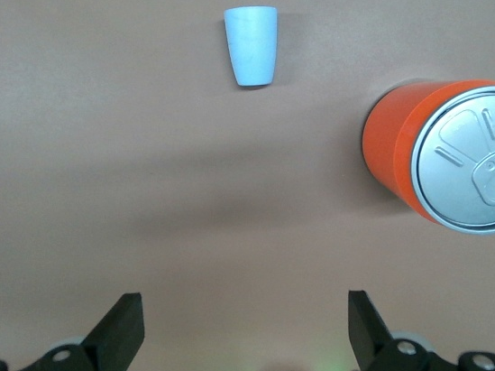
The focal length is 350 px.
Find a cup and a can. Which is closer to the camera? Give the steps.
Cup: pixel (250, 25), depth ~ 47.6 cm
Can: pixel (462, 149), depth ~ 37.5 cm
Comparison: 37.5 < 47.6
Closer: can
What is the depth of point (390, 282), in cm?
63.3
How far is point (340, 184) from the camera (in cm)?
59.7
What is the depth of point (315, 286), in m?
0.642
